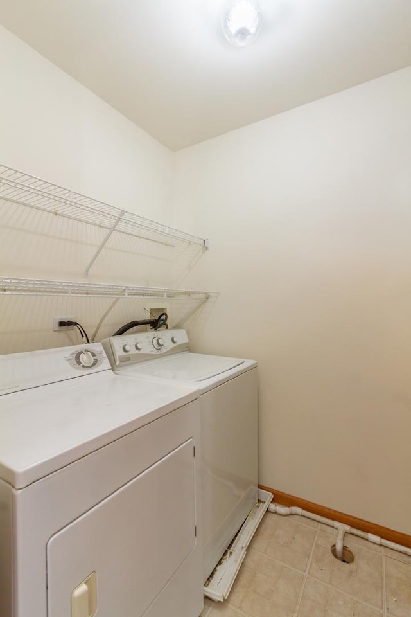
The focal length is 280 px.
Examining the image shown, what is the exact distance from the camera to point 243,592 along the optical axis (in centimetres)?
129

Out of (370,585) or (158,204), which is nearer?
(370,585)

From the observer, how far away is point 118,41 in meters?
1.40

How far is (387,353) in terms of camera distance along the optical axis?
61.0 inches

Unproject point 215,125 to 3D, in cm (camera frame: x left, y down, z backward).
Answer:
(-7, -133, -203)

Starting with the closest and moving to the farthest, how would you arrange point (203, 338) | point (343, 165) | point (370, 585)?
point (370, 585) < point (343, 165) < point (203, 338)

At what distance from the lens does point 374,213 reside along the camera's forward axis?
1583mm

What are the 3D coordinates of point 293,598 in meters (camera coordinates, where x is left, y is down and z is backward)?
(-0.39, 1.30, -1.25)

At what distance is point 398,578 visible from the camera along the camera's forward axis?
1.34 meters

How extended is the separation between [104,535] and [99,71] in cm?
214

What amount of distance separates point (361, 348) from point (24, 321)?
183cm

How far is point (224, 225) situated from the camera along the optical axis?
2.11 m

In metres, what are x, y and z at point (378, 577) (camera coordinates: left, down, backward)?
(-0.83, 1.29, -1.34)

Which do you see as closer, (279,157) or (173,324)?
(279,157)

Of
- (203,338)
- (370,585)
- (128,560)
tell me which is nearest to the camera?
(128,560)

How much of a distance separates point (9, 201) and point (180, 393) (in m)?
1.22

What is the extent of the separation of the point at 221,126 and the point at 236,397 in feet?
6.20

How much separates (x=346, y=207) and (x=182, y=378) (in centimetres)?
137

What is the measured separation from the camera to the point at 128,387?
1.25m

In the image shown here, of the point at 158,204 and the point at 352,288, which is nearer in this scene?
the point at 352,288

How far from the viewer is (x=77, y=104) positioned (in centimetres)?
165

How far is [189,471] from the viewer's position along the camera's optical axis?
111 centimetres

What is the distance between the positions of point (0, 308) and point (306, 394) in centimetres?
176
